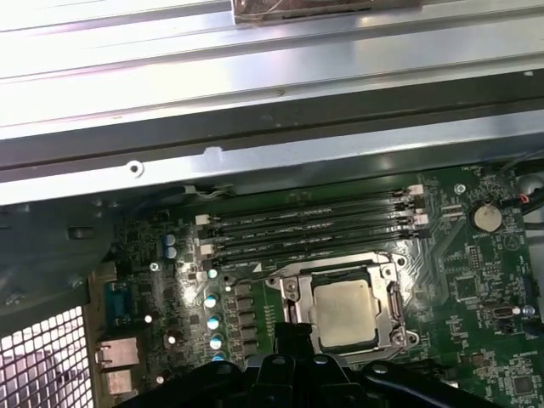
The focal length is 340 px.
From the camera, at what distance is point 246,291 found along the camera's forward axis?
23.4cm

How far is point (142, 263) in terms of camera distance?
24.1cm

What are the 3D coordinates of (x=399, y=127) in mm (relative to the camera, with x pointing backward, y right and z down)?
(-97, 38, -23)

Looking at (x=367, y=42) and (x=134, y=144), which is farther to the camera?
(x=367, y=42)

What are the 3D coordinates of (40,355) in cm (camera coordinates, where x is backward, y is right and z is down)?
(-16.3, -11.2, 7.2)

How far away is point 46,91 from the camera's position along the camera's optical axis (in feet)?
0.89

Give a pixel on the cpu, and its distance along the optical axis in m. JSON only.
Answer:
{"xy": [344, 314], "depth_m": 0.233}

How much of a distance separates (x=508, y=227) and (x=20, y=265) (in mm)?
296

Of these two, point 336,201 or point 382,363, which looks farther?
point 336,201

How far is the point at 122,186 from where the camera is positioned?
9.6cm

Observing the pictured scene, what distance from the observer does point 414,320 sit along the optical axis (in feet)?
0.79

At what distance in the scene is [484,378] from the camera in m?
0.24

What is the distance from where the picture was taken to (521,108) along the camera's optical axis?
9.8 centimetres

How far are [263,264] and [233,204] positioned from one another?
0.159 ft

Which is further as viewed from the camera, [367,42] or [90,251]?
[367,42]

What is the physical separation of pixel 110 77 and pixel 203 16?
9.2 cm

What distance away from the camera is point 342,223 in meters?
0.24

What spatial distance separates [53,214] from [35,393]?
0.09 metres
